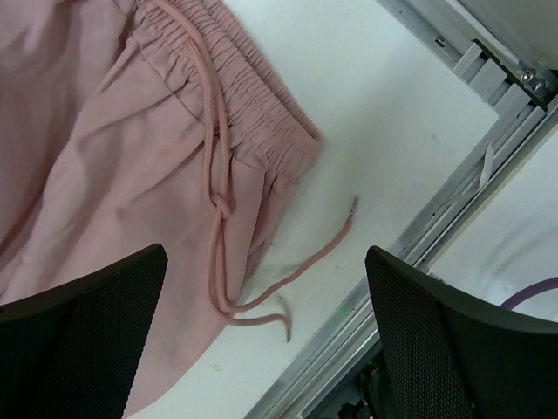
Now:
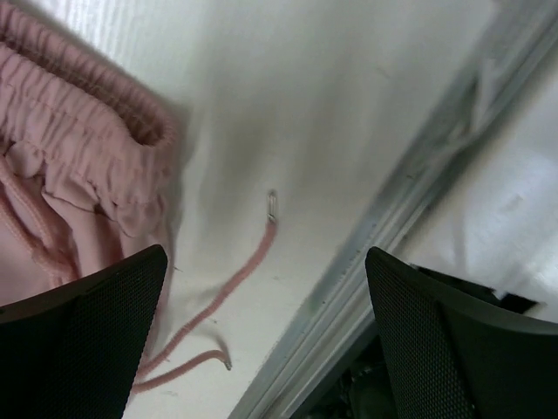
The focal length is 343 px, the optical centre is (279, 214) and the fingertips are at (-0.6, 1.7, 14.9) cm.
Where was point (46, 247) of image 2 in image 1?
[221, 194]
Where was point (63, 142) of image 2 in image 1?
[260, 131]
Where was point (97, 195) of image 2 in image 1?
[268, 166]
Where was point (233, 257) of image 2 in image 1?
[314, 242]
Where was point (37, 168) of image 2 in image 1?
[237, 144]
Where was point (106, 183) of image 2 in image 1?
[279, 160]
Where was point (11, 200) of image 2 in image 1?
[212, 159]
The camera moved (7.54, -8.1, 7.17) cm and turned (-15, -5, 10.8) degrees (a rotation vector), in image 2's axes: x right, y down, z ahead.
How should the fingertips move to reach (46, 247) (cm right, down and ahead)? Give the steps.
Same point in image 1: (221, 194)
Lens distortion: small
Corrected for the turn = (221, 194) rotated by (15, 5, -10.8) degrees = (238, 111)
Shift in x = 238 - 46 = 192 px
Pixels from centre = 238 - 279 = -41 px
Depth = (focal length * move right - pixels from centre * move ahead) / shift = (343 * 7.54 - (-41) * 7.17) / 192 = (2586.22 - (-293.97)) / 192 = 2880.19 / 192 = 15.0 cm
Right of the camera = (x - centre x) * depth / focal length = (46 - 279) * 15.0 / 343 = -10.2 cm
Down from the camera = (y - centre y) * depth / focal length = (247 - 214) * 15.0 / 343 = 1.4 cm
Offset = (right, down, depth) - fingertips = (-10.2, 1.4, 15.0) - (-0.6, 1.7, 14.9) = (-9.6, -0.3, 0.1) cm
Between the fingers? no
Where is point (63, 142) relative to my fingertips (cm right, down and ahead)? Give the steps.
Same point in image 1: (260, 131)
Lens distortion: small
Corrected for the turn = (260, 131) rotated by (15, 5, -10.8) degrees = (264, 31)
Shift in x = 264 - 63 = 201 px
Pixels from centre = 264 - 279 = -15 px
Depth = (focal length * move right - pixels from centre * move ahead) / shift = (343 * 7.54 - (-15) * 7.17) / 201 = (2586.22 - (-107.55)) / 201 = 2693.77 / 201 = 13.4 cm
Right of the camera ~ -8.6 cm
Down from the camera ~ -2.9 cm
Offset = (right, down, depth) - fingertips = (-8.6, -2.9, 13.4) - (-0.6, 1.7, 14.9) = (-8.0, -4.6, -1.5) cm
Between the fingers? no
